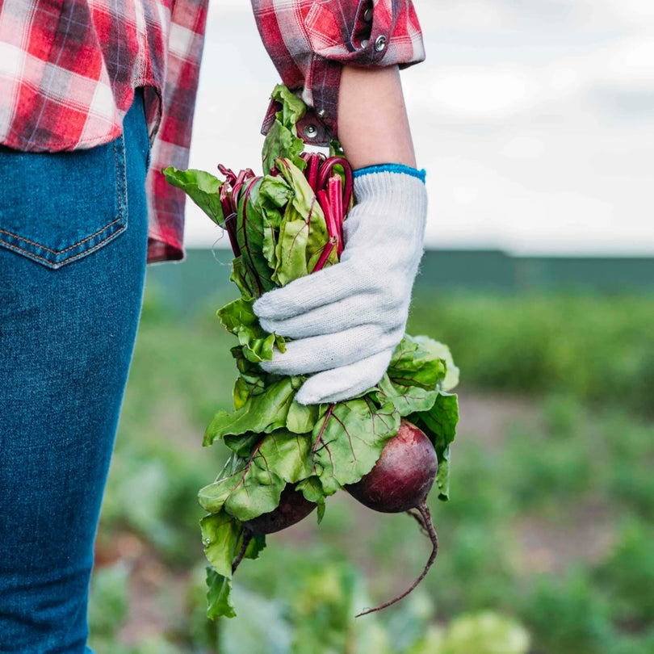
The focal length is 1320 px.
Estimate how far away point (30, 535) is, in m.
1.047
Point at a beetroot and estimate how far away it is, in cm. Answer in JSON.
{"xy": [402, 488], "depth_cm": 115.3}
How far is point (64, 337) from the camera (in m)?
1.005
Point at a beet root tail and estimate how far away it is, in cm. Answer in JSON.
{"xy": [430, 560], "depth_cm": 120.8}
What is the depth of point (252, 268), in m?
1.178
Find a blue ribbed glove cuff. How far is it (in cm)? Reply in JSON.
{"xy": [391, 169], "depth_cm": 112.8}
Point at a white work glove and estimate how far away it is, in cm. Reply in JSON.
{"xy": [354, 292], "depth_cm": 109.6}
